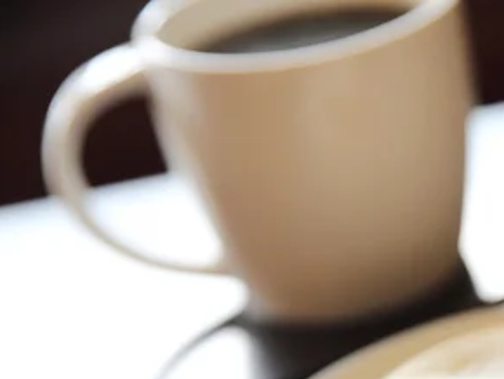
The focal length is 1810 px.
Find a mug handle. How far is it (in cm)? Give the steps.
Position in the image: (73, 131)
Opposite edges: (79, 68), (131, 258)
Size in the image = sqrt((131 - 79)^2 + (258 - 68)^2) = 197 px
Physical size: about 6.0 cm
Depth = focal length * physical size / size in the image = 1810 * 6.0 / 197 = 55.1 cm
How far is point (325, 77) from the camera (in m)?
0.515
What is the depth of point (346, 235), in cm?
54.2
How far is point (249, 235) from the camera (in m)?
0.545
